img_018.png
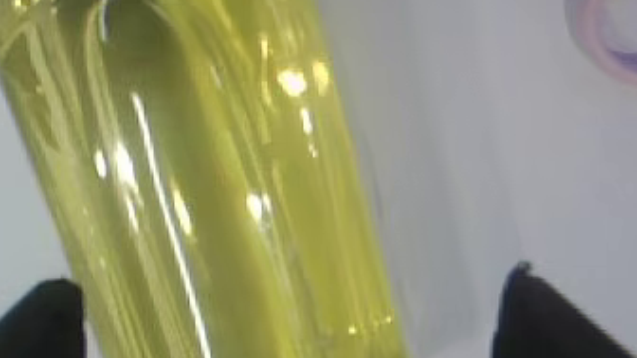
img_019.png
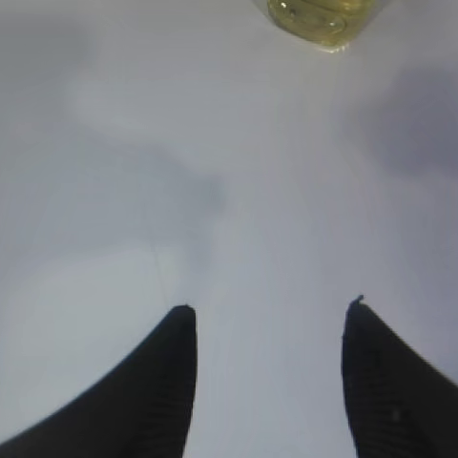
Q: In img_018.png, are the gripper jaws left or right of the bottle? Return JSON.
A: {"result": "right"}
